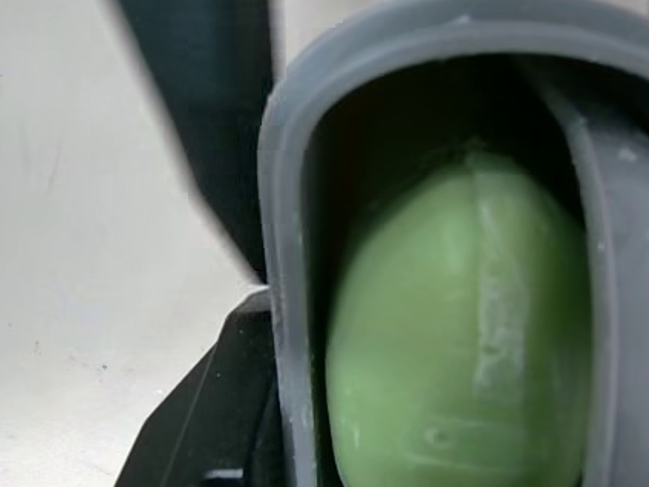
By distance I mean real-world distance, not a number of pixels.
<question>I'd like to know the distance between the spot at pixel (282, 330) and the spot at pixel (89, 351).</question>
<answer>roughly 3.8 inches</answer>
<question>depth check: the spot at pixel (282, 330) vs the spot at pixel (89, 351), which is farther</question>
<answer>the spot at pixel (89, 351)</answer>
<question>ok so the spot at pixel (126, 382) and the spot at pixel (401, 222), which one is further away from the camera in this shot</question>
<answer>the spot at pixel (126, 382)</answer>
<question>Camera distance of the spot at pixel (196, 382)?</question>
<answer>roughly 2.6 inches</answer>
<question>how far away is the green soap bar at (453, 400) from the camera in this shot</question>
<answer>roughly 2.0 inches</answer>
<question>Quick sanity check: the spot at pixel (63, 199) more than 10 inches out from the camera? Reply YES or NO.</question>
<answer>NO</answer>
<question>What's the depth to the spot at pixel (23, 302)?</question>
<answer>roughly 5.7 inches</answer>
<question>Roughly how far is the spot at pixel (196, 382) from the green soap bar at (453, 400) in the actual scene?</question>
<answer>roughly 1.1 inches</answer>
